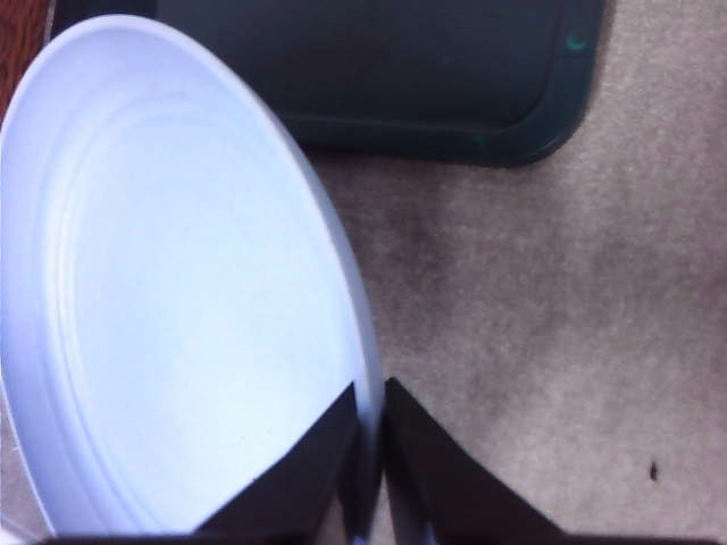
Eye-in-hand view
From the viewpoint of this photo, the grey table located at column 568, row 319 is 167 millimetres away.
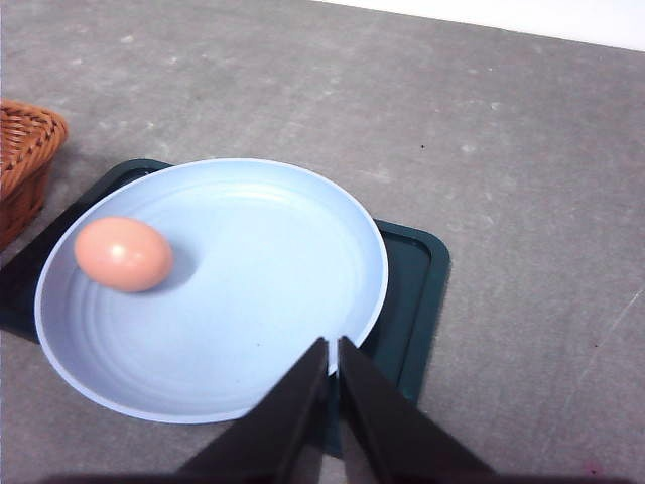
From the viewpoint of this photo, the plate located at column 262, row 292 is 285 millimetres away.
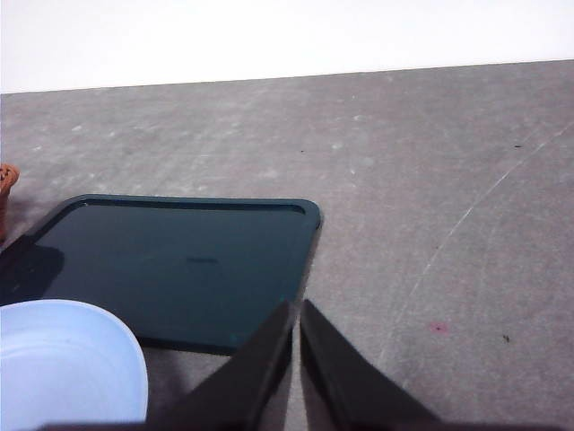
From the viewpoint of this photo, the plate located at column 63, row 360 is 258 millimetres away.
